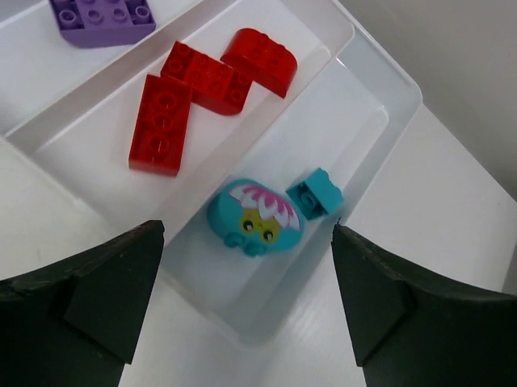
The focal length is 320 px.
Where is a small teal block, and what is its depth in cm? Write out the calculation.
Pixel: (317, 197)
Opposite edges: (304, 180), (330, 214)
Apparent size = sqrt((330 - 304)^2 + (214 - 180)^2) = 43 px
Physical size: about 3.1 cm
Distance = focal length * physical size / apparent size = 320 * 3.1 / 43 = 23.1 cm
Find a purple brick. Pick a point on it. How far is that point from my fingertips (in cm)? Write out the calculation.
Where the fingertips would meet: pixel (245, 231), depth: about 14.9 cm
Purple brick: pixel (89, 23), depth: about 21.0 cm
Ahead = object depth - fingertip depth = 21.0 - 14.9 = 6.1 cm
Right of the fingertips: about -10.7 cm
Down from the fingertips: about -13.3 cm
Total distance = sqrt(ahead^2 + right^2 + down^2) = sqrt(6.1^2 + (-10.7)^2 + (-13.3)^2) = 18.1 cm
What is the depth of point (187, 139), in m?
0.235
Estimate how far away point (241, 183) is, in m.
0.215
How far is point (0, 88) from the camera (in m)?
0.199
